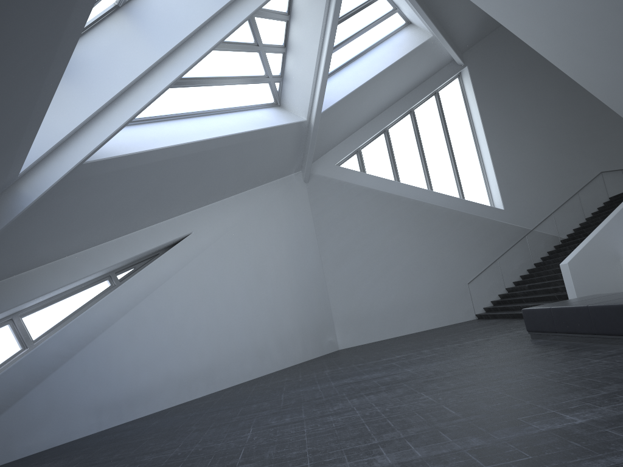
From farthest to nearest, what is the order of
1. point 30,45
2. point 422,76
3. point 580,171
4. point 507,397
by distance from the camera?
point 580,171 > point 422,76 > point 507,397 > point 30,45

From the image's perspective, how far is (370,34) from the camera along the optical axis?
17896mm

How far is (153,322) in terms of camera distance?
10764mm

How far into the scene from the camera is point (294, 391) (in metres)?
9.34

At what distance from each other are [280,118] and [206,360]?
7145 mm

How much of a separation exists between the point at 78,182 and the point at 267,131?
6.19 m

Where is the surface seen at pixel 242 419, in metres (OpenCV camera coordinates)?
(-0.96, 2.58, 7.49)

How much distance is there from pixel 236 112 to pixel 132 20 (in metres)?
5.56

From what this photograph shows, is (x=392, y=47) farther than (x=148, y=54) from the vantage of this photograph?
Yes

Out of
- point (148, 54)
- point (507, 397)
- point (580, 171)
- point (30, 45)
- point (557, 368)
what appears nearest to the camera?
point (30, 45)

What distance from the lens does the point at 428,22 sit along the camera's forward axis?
1721cm

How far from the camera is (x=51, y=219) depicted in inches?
355

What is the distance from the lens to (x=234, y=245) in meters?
13.7

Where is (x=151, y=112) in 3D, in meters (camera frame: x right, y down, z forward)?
(-3.44, -2.60, 11.57)

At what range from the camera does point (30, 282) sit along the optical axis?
29.8ft

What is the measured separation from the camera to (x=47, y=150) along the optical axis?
8.00 m

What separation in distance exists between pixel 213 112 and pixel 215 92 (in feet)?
1.66

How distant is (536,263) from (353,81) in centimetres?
953

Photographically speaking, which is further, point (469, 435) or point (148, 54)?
point (148, 54)

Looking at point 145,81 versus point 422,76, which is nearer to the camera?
point 145,81

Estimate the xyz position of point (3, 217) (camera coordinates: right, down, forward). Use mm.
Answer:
(-4413, -231, 7742)

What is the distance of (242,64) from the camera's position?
13687 millimetres

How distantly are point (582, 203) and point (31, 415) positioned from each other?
2049 cm
